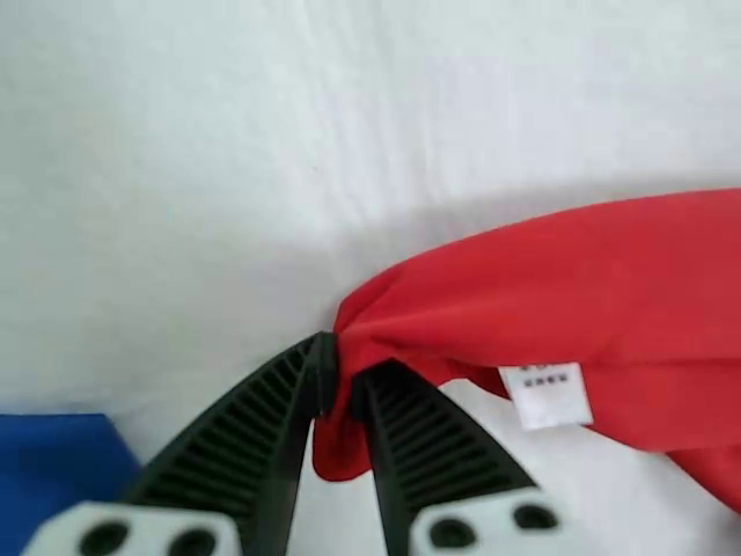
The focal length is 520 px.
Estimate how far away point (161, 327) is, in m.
0.151
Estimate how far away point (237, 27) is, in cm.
12.5
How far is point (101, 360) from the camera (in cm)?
15.7
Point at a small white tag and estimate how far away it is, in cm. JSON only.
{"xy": [544, 394], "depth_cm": 13.0}
